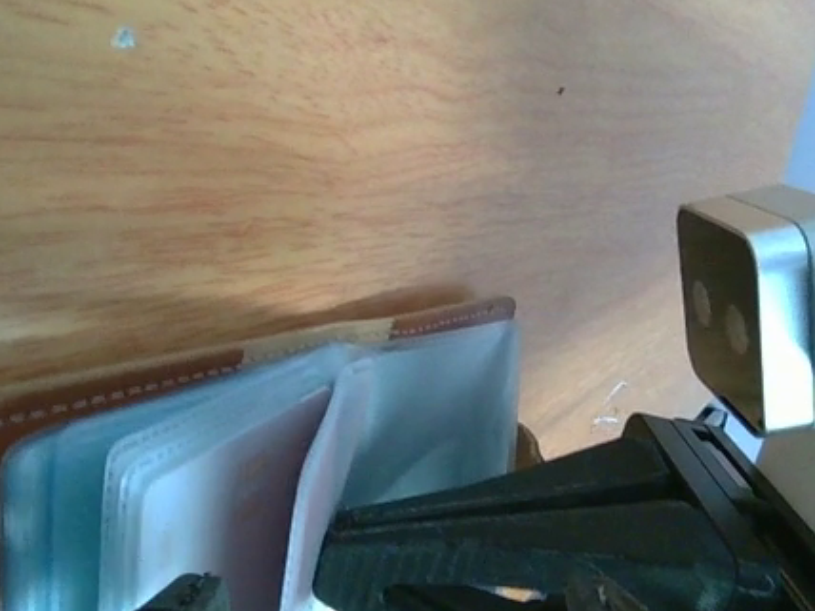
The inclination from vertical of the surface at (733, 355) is 51°.
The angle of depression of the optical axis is 30°.
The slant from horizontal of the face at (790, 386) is 65°.
